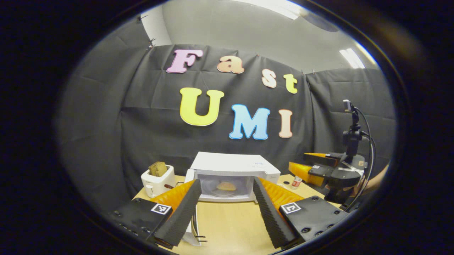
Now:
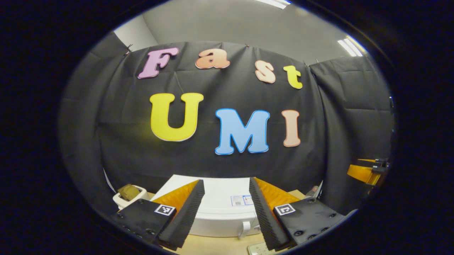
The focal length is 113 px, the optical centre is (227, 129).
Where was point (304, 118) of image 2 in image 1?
[296, 116]
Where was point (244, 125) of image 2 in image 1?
[251, 118]
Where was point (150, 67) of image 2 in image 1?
[179, 64]
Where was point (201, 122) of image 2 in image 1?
[220, 113]
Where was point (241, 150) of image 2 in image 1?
[248, 136]
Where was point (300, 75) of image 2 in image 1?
[296, 82]
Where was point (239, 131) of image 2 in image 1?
[247, 122]
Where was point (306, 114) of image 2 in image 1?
[298, 113]
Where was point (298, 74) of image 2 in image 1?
[295, 81]
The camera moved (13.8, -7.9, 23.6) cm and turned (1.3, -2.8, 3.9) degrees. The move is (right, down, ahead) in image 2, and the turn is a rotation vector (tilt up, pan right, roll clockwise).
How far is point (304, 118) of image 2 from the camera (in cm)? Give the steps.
Match in image 1: (296, 116)
Lens distortion: too large to triangulate
Depth ≈ 78.1 cm
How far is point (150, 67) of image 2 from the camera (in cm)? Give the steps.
Match in image 1: (179, 64)
Lens distortion: too large to triangulate
Depth ≈ 57.2 cm
